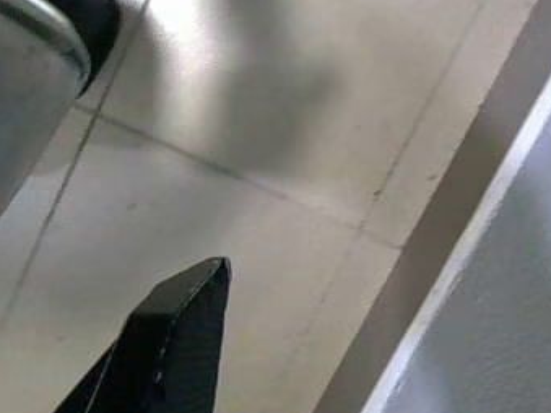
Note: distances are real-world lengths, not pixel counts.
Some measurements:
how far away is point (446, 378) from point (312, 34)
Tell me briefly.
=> Estimated: 367 mm.
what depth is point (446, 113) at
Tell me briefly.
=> Point (446, 113) sits about 725 mm away.
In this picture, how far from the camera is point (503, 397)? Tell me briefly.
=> Depth: 518 mm.
